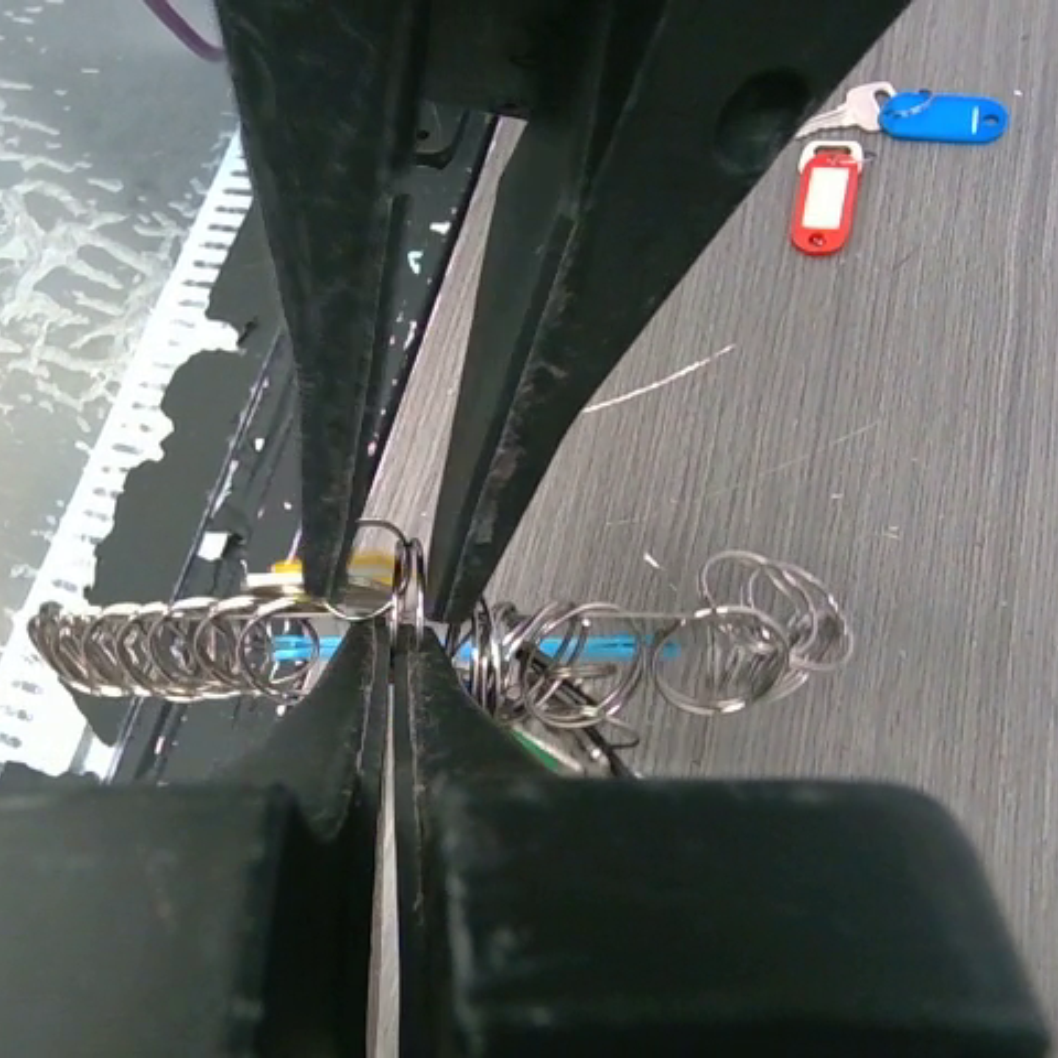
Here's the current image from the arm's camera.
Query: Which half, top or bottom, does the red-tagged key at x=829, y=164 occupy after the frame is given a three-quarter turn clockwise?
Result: top
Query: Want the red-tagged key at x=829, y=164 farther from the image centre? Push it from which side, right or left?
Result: left
